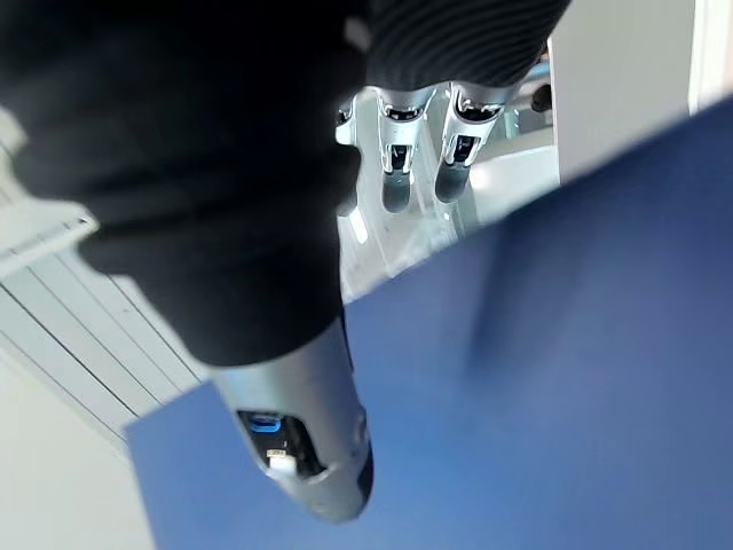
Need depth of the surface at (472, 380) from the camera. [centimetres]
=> 12.7 centimetres
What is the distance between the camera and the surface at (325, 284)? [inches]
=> 2.5 inches
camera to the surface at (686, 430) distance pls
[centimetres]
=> 10.1 centimetres
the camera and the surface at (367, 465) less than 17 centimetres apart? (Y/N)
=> Y
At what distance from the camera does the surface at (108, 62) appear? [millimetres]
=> 38 millimetres
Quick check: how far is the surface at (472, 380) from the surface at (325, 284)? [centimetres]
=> 8.7 centimetres
